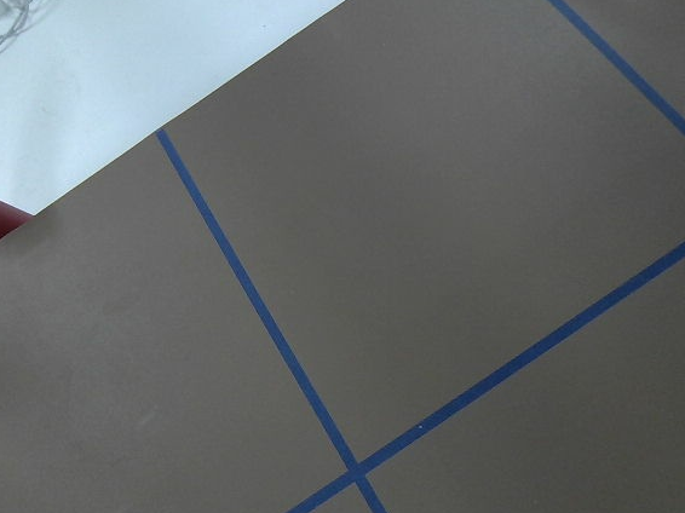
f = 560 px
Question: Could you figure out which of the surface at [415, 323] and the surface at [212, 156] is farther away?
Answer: the surface at [212, 156]

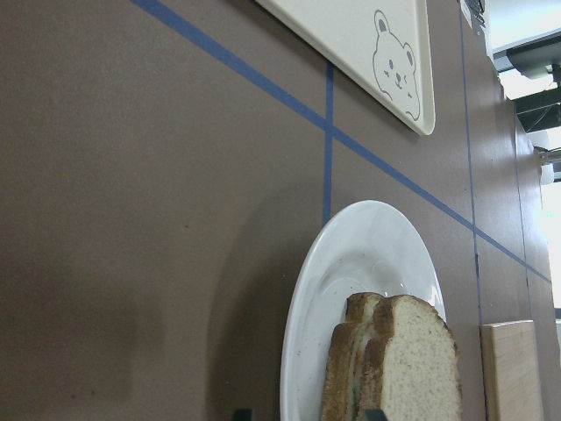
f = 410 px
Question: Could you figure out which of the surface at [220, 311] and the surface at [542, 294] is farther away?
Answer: the surface at [542, 294]

